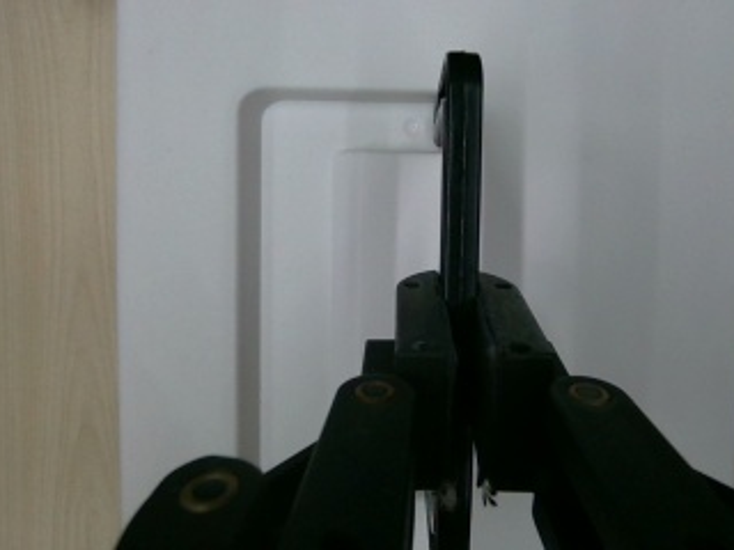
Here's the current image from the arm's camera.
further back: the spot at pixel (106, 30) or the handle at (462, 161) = the spot at pixel (106, 30)
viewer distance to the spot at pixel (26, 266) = 29.4 centimeters
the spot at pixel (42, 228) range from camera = 29.3 centimeters
